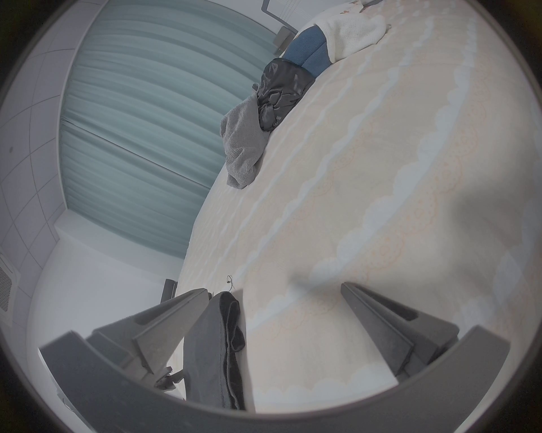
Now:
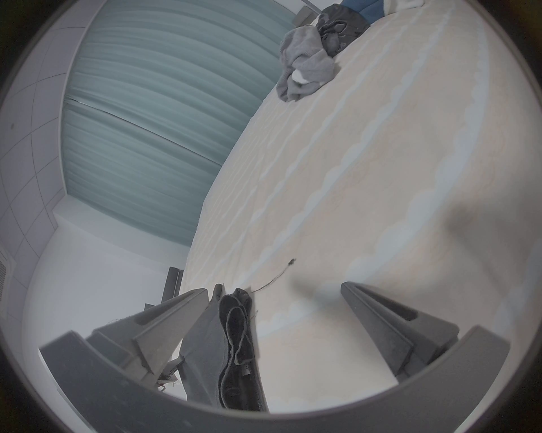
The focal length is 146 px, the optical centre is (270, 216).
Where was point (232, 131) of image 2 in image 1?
[218, 157]
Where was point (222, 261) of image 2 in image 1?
hidden
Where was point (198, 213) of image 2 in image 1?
[191, 230]
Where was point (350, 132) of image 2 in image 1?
[229, 271]
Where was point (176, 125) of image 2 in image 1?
[166, 152]
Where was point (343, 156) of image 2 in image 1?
[223, 286]
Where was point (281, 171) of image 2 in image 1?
[213, 264]
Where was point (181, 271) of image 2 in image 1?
[176, 282]
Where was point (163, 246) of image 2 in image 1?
[159, 259]
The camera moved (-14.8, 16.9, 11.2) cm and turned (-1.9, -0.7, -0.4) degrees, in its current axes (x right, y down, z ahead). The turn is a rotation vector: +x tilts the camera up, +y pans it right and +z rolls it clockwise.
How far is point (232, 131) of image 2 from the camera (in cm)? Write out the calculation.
Match in image 1: (218, 157)
Lens distortion: too large to triangulate
Depth ≈ 130.2 cm
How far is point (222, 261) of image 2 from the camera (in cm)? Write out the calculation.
Match in image 1: hidden, so can't triangulate
Depth ≈ 28.7 cm
